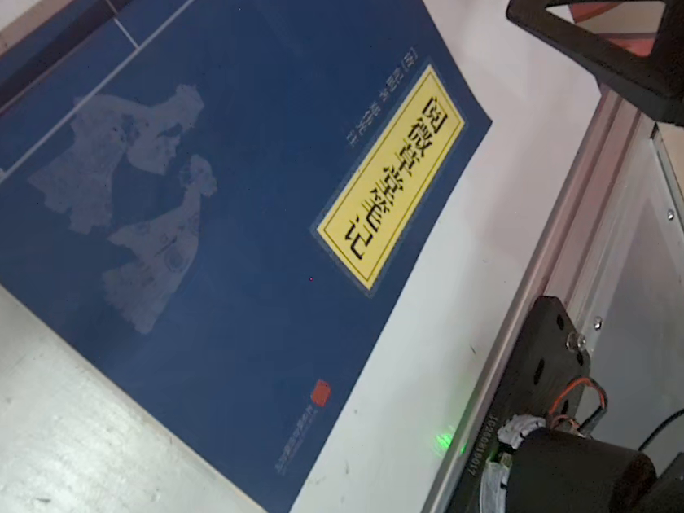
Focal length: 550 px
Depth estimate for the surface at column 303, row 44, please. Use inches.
~8.0 in
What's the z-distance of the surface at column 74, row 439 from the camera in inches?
~6.1 in
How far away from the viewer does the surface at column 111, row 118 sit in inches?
~6.2 in
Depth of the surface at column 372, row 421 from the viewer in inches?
~9.6 in
